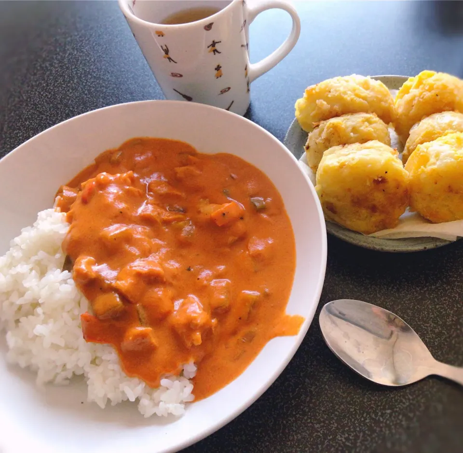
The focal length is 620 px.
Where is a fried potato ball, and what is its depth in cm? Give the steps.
Pixel: (344, 100)
Opposite edges: (294, 106), (391, 95)
Size in the image = √((391 − 294)² + (106 − 95)²) = 98 px
Real size ≈ 6.5 cm
Distance from the camera = focal length × real size ÷ size in the image = 620 × 6.5 ÷ 98 = 41.1 cm
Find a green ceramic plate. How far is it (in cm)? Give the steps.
Pixel: (351, 236)
Opposite edges: (295, 119), (393, 250)
Size in the image = √((393 − 295)² + (250 − 119)²) = 164 px
Real size ≈ 10.2 cm
Distance from the camera = focal length × real size ÷ size in the image = 620 × 10.2 ÷ 164 = 38.6 cm
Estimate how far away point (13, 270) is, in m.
0.389
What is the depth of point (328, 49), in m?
0.536
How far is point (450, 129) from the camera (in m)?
0.387
